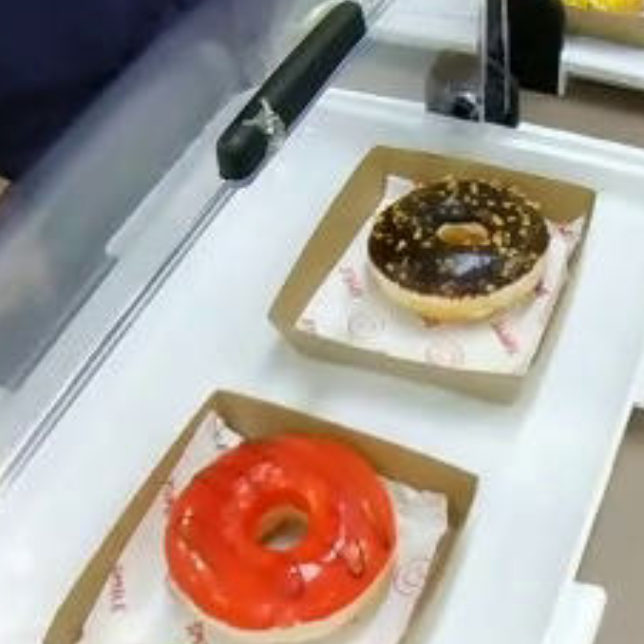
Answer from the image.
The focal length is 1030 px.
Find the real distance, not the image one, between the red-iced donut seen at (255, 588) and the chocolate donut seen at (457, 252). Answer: Approximately 21 cm.
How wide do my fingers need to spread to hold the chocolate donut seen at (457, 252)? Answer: It measures about 9 cm.
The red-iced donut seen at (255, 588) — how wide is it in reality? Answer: Around 9 cm across.
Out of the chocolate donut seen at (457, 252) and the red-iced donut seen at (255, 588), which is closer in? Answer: The red-iced donut is the nearer one.
